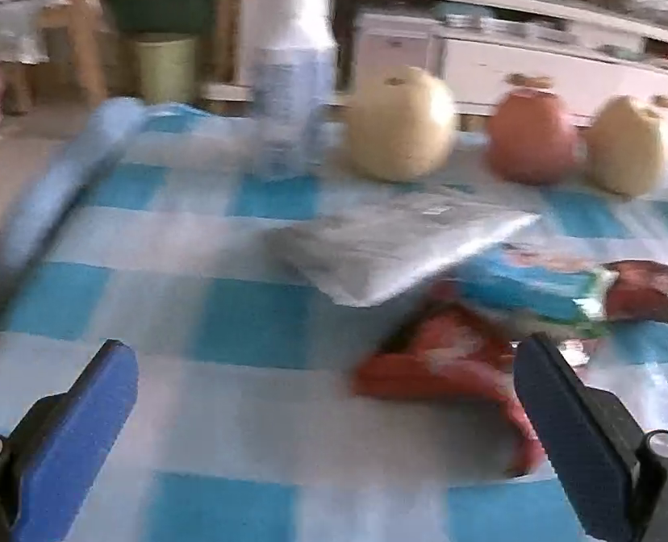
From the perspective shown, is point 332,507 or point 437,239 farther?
point 437,239

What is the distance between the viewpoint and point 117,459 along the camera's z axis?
6.95 inches

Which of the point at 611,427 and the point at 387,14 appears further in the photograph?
the point at 387,14

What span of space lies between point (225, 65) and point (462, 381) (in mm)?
1294

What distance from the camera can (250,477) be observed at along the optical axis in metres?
0.179

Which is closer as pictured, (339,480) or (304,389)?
(339,480)

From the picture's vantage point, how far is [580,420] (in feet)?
0.267

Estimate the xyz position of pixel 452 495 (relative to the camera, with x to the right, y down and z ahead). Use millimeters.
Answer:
(46, 90, 178)

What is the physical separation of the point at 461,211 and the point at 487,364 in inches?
3.87

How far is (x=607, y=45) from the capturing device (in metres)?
1.238

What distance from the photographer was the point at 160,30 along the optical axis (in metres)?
1.239

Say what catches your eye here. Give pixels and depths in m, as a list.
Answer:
- apple (534, 135): 0.329 m
- checked tablecloth (235, 535): 0.160 m

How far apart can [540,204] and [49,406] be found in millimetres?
335

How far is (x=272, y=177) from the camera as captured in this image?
33.7 centimetres

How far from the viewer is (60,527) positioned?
0.230ft

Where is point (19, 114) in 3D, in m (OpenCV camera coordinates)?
(-1.075, -0.502, 1.378)

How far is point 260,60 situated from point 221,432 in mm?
214

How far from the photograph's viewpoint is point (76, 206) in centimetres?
30.2
